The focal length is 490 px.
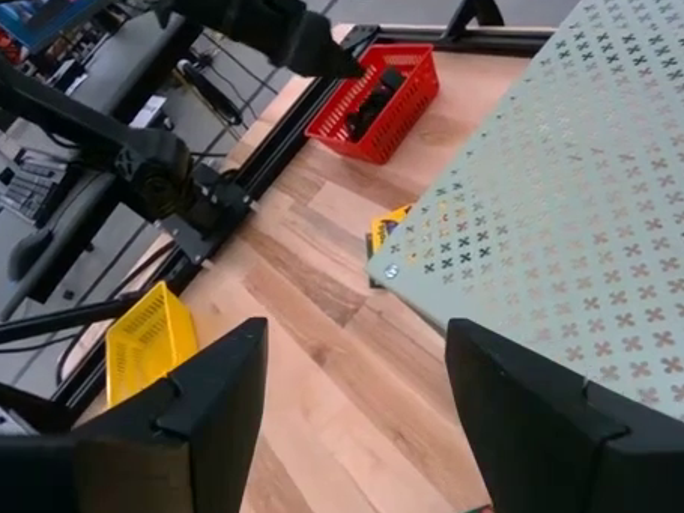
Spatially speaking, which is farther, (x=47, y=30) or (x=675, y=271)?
(x=47, y=30)

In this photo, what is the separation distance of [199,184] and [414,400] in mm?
460

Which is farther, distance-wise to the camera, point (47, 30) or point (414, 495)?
point (47, 30)

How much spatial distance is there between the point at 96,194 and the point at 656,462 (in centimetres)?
106.8

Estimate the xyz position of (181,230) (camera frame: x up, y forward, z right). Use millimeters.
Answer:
(39, 739, -248)

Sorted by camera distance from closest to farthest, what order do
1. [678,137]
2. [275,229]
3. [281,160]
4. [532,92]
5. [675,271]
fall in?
[675,271], [678,137], [532,92], [275,229], [281,160]

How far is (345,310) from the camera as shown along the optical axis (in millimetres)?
507

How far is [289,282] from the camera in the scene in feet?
1.903

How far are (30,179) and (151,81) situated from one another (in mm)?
485

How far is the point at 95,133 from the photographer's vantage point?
0.572 meters

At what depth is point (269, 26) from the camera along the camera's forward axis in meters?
0.479

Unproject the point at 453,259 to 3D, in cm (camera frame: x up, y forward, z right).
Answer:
(-0.2, 29.1, 6.4)

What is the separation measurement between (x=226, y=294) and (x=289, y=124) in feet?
0.944

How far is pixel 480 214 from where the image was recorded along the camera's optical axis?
0.974 feet

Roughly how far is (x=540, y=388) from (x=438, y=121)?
54.5 centimetres

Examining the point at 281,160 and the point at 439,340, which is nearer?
the point at 439,340

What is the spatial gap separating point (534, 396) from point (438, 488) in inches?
12.95

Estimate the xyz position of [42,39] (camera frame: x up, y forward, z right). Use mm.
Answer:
(459, 989, -634)

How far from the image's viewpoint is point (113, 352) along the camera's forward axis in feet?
2.024

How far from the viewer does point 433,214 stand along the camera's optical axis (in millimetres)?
318

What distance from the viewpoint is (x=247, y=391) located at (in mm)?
84

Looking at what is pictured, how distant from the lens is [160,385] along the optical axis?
0.230ft

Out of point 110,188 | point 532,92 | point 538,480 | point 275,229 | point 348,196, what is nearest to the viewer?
point 538,480
